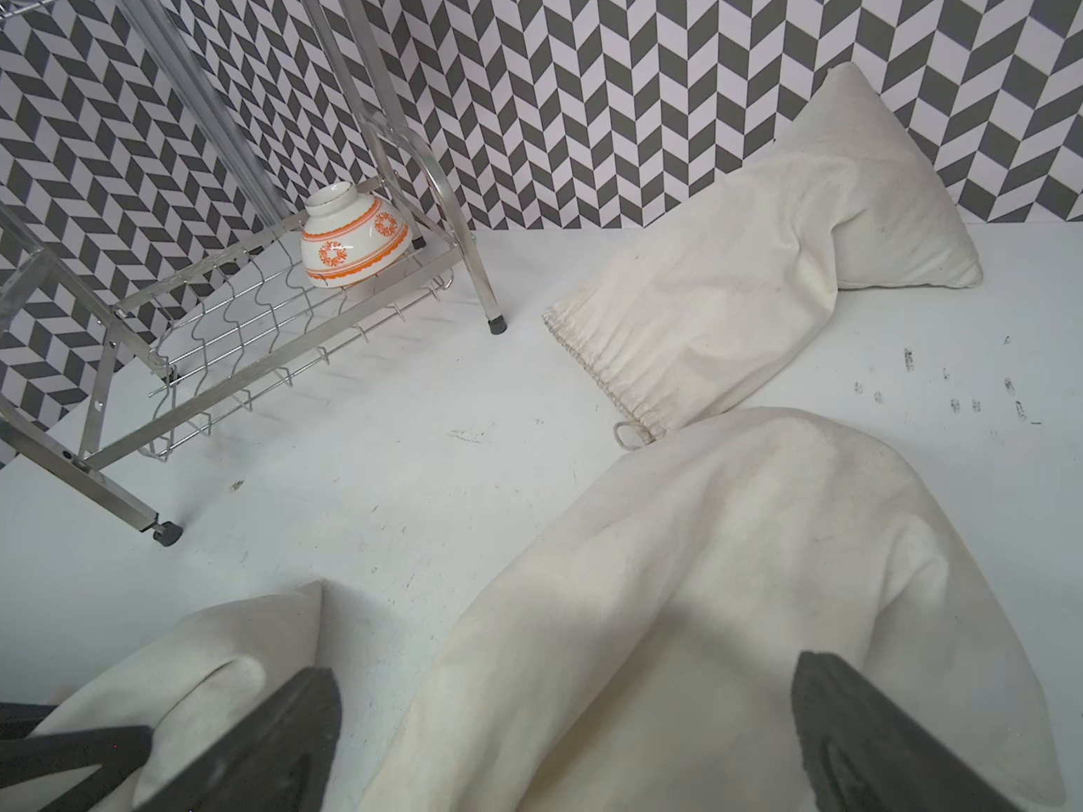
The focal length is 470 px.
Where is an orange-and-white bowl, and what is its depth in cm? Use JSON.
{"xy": [356, 234], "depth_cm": 46.2}
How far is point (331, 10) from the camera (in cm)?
49.8
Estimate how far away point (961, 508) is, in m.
0.246
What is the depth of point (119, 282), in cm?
63.5
